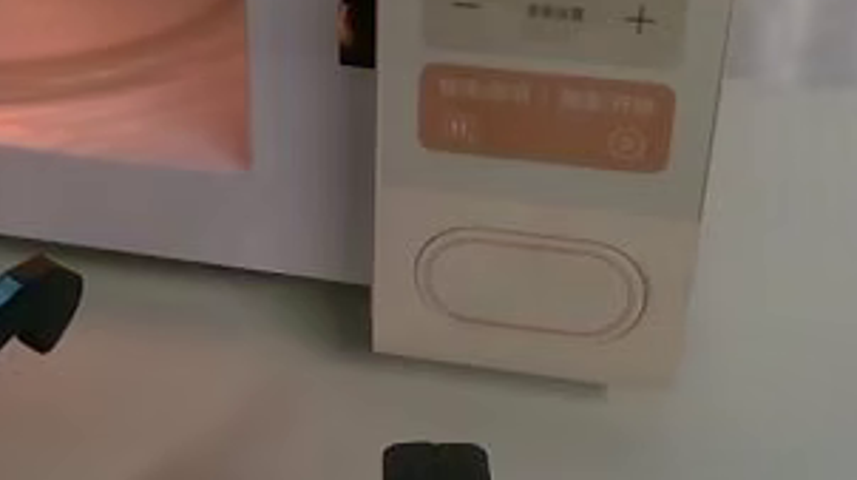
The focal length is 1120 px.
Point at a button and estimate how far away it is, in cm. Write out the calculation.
Location: (503, 279)
Opposite edges: (419, 269), (644, 298)
Span in pixels = √((644 − 419)² + (298 − 269)²) = 227 px
Actual span ≈ 5.5 cm
Depth = focal length × actual span / span in pixels = 1120 × 5.5 / 227 = 27.1 cm
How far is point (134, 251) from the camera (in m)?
0.329
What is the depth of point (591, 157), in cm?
25.8
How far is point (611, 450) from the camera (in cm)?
28.5
